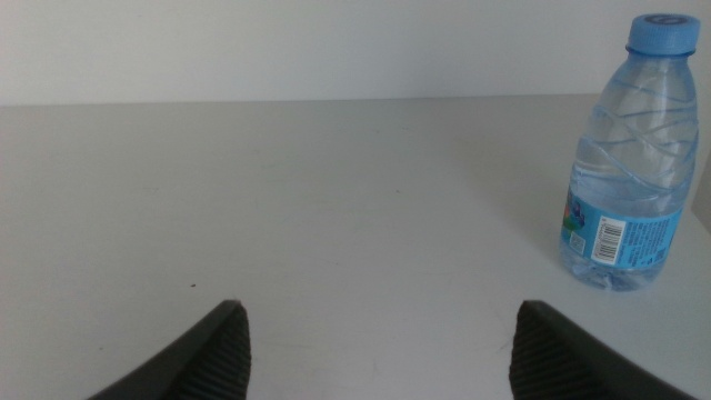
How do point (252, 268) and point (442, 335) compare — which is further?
point (252, 268)

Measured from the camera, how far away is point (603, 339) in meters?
0.30

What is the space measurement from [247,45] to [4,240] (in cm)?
32.9

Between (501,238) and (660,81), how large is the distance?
159mm

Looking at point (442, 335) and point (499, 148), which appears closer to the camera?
point (442, 335)

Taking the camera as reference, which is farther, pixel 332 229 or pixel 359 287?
pixel 332 229

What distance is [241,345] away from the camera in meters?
0.11

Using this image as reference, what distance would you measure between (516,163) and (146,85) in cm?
46.9

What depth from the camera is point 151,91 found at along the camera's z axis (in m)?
0.65

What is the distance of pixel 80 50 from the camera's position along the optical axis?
0.63m

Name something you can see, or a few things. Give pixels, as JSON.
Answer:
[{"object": "clear water bottle", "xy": [628, 166]}]

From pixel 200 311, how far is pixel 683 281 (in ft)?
1.06

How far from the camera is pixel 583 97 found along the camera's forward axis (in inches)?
23.36

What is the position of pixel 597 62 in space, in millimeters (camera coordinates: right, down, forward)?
(275, -155, 577)

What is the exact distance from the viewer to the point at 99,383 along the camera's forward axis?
0.963ft

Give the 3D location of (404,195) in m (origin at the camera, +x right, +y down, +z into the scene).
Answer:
(0.043, -0.003, 0.443)

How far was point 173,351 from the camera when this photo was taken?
0.09 metres

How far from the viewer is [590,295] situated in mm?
332
